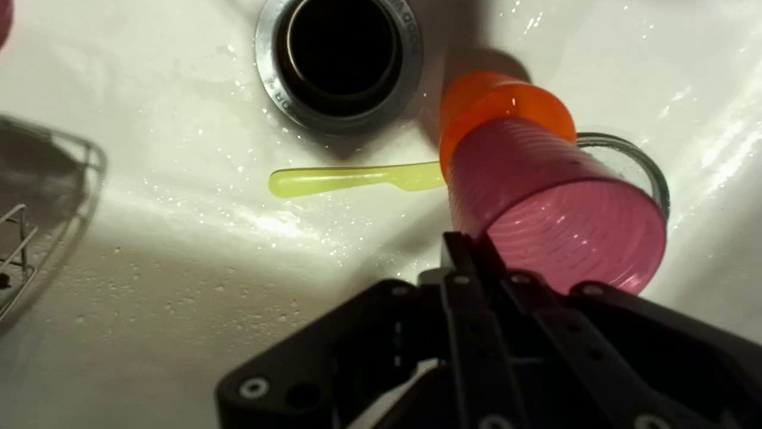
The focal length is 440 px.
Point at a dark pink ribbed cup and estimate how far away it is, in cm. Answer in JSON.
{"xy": [572, 225], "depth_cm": 18.3}
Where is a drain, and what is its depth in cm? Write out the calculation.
Location: (340, 55)
Edge pixels: (258, 67), (421, 67)
Size in the image = 421 − 258 = 163 px
Physical size ≈ 11.2 cm
Depth = focal length × physical size / size in the image = 440 × 11.2 / 163 = 30.2 cm
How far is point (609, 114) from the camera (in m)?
0.322
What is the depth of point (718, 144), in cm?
33.1
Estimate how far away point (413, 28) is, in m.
0.291
